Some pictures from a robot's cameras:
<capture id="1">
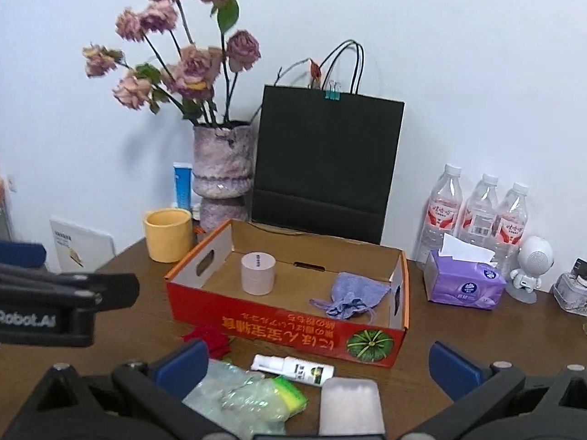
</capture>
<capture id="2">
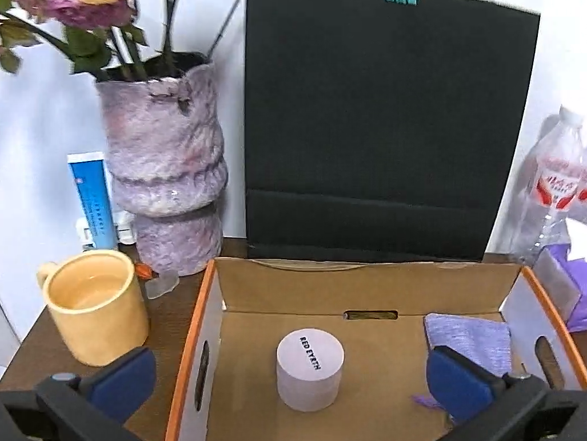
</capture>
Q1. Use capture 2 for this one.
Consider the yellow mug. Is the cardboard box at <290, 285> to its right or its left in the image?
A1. right

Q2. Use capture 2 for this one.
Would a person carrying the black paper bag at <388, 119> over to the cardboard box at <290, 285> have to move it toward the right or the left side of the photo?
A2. left

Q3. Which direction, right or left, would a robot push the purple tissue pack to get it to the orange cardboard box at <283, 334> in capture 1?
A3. left

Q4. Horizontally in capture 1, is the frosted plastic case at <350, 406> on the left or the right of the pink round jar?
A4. right

